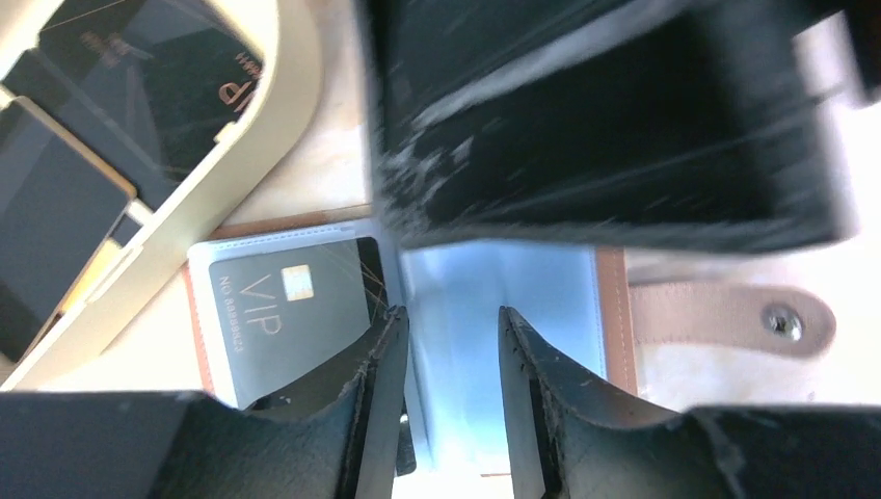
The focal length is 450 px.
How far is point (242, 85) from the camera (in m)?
0.148
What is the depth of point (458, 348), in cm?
15.4
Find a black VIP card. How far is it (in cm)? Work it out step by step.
Location: (301, 298)
Endpoints: (222, 335), (386, 303)
Size in the image = sqrt((386 - 222)**2 + (335 - 303)**2) = 167 px
Actual size ~ 5.4 cm
Distance = focal length * actual size / size in the image = 450 * 5.4 / 167 = 14.6 cm
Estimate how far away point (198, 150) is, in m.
0.152
